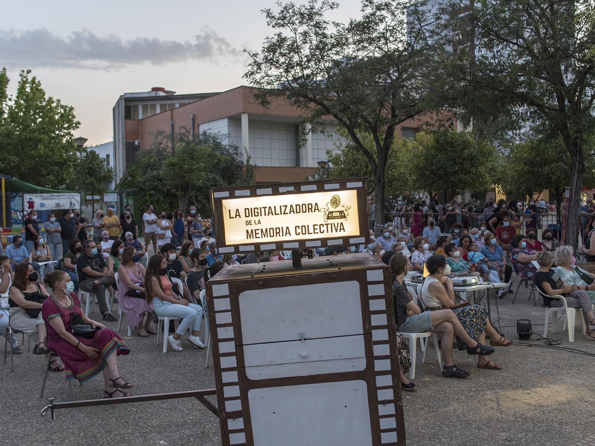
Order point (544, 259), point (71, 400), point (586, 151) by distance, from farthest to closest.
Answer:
point (586, 151), point (544, 259), point (71, 400)

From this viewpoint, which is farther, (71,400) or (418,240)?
(418,240)

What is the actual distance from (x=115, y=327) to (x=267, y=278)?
660 centimetres

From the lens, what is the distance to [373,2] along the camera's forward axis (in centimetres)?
1882

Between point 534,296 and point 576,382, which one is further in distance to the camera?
point 534,296

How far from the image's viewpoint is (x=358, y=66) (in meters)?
18.6

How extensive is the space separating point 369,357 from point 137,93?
50.1 meters

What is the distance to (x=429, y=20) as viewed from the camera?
62.5 feet

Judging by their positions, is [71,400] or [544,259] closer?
[71,400]

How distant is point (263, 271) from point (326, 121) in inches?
1509

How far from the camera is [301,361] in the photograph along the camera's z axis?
3385 mm

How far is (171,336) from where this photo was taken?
7863mm

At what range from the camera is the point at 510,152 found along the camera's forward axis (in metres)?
39.6

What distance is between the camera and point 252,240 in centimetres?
348

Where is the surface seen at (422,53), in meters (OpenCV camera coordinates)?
(3.91, -5.27, 18.75)

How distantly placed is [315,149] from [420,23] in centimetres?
2356

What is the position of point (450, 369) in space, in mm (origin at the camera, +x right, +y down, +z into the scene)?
(1626, 1552, 6395)

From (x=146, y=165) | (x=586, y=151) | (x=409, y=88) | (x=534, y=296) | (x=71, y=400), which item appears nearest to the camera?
(x=71, y=400)

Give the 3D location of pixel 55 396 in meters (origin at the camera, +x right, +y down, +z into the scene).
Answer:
(-2.40, 1.72, 6.01)

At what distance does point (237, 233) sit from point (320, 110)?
16.9 m

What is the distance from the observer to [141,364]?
23.6ft

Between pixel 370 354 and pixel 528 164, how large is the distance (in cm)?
2607

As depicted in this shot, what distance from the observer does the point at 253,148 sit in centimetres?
3965
